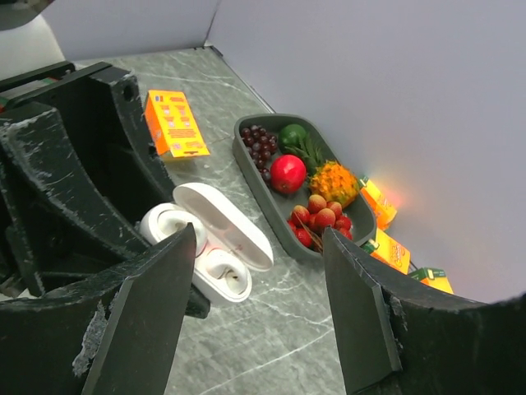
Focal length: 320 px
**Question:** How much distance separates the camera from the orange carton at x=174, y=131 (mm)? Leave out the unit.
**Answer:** 583

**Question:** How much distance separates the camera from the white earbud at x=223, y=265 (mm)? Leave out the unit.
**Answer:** 163

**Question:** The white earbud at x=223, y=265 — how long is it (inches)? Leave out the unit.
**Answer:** 1.1

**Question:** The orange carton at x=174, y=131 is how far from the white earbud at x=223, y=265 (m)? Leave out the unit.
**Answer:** 0.470

